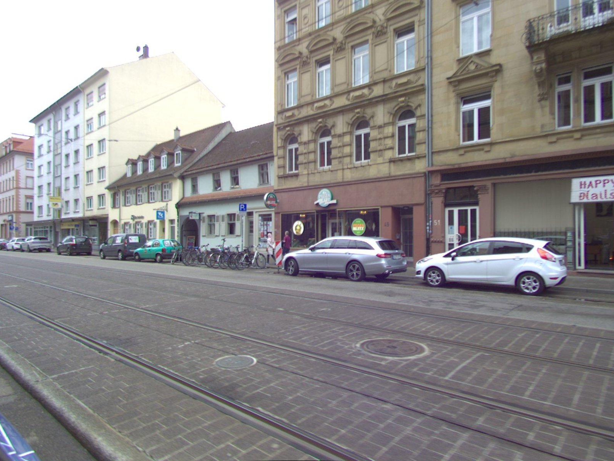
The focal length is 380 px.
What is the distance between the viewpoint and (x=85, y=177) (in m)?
42.5

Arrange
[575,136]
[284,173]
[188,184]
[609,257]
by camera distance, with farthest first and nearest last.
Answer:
[188,184]
[284,173]
[609,257]
[575,136]

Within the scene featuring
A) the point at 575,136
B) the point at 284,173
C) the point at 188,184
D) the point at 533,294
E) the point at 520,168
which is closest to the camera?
the point at 533,294

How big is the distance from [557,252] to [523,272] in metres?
0.89

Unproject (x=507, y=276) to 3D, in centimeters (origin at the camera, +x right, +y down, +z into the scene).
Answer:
(526, 118, 1015)

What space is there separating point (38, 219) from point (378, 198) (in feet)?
182

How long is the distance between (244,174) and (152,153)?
66.8ft

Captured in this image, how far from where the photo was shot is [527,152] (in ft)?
46.4

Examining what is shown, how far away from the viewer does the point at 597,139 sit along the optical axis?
42.0 feet

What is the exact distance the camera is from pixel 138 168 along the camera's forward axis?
37.0 metres

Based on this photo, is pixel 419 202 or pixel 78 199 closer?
pixel 419 202

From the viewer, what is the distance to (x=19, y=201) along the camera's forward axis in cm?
6266

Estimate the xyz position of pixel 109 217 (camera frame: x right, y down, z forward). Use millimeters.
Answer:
(-19929, -1298, 38193)

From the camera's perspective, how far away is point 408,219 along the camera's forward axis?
1876 cm

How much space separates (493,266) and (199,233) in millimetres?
21578

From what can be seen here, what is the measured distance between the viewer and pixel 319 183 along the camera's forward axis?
66.9 feet

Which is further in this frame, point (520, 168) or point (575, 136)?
point (520, 168)

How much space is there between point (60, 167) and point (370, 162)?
148 ft

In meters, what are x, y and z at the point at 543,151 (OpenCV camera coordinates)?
(8.41, -2.70, 13.76)

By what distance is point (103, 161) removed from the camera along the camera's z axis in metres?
39.3

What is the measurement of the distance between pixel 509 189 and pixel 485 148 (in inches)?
70.9

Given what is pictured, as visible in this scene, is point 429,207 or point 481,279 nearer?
point 481,279

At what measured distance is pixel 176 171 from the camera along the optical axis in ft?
99.0
